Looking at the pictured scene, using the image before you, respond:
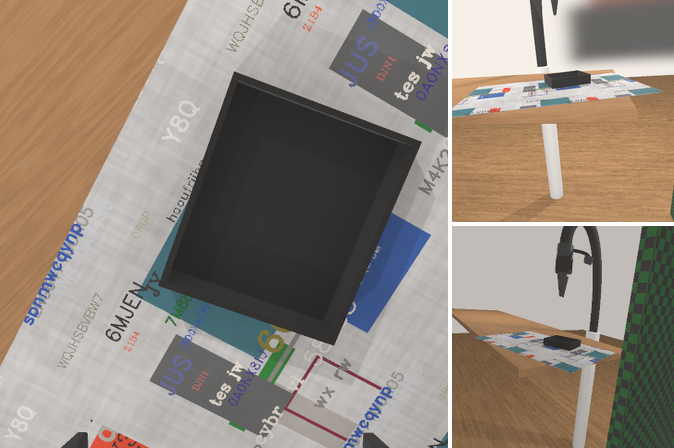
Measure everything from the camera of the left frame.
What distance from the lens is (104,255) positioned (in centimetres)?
38.1

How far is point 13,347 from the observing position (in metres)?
0.395

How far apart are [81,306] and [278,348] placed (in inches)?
5.33

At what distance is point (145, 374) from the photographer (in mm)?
399

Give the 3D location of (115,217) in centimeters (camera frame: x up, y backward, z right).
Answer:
(0.4, -37.6, -7.0)

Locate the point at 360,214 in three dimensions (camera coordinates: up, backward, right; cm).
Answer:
(0.6, -37.2, 8.7)

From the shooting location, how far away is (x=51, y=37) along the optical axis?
13.88 inches

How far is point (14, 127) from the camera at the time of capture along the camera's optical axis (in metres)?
0.364

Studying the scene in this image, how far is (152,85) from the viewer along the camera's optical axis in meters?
0.358

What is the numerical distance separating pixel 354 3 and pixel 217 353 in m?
0.240

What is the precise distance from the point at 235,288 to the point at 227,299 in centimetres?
2.2

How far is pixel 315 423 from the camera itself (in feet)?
1.337

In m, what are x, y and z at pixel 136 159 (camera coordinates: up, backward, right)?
(0.041, -0.368, -0.055)

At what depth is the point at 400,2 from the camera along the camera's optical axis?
347 mm

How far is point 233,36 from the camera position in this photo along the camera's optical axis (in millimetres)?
352
